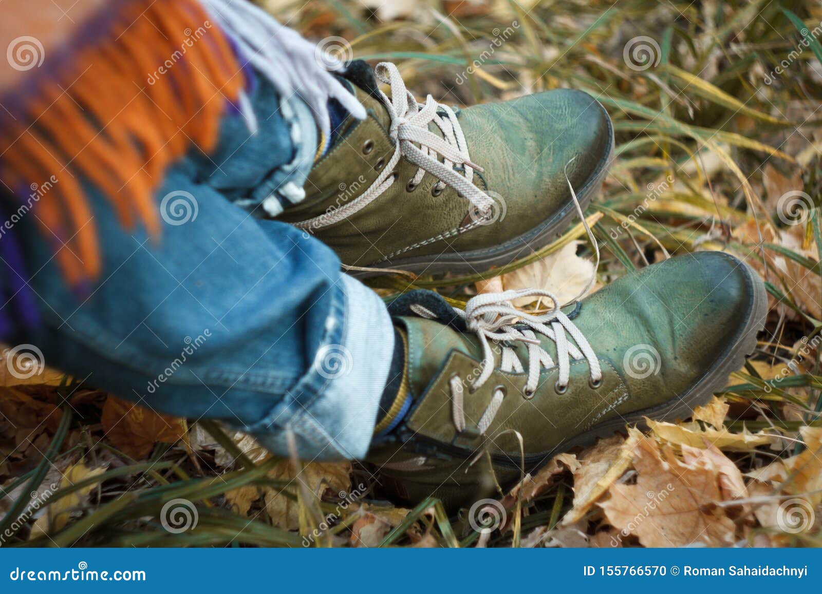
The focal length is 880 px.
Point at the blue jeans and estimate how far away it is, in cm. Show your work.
Pixel: (225, 300)
Edge pixels: (24, 221), (380, 395)
Apparent span = sqrt((380 - 24)**2 + (395 - 221)**2) = 396 px
Physical span ~ 21.2 cm
Depth = focal length * physical span / apparent span = 880 * 21.2 / 396 = 47.1 cm
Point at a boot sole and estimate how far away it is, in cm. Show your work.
Pixel: (512, 245)
Edge pixels: (357, 277), (608, 168)
Apparent span = sqrt((608 - 357)**2 + (277 - 168)**2) = 274 px
Physical span ~ 21.1 cm
Depth = focal length * physical span / apparent span = 880 * 21.1 / 274 = 67.8 cm
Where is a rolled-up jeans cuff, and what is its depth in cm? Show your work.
Pixel: (339, 384)
Edge pixels: (304, 458), (380, 299)
Apparent span = sqrt((380 - 304)**2 + (458 - 299)**2) = 176 px
Physical span ~ 9.9 cm
Depth = focal length * physical span / apparent span = 880 * 9.9 / 176 = 49.5 cm
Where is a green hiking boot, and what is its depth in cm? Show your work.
Pixel: (561, 373)
Edge pixels: (373, 442), (764, 294)
Apparent span = sqrt((764 - 373)**2 + (442 - 294)**2) = 418 px
Physical span ~ 27.6 cm
Depth = focal length * physical span / apparent span = 880 * 27.6 / 418 = 58.1 cm
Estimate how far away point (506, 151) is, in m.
0.660
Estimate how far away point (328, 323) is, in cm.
48.1
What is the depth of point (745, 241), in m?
0.727
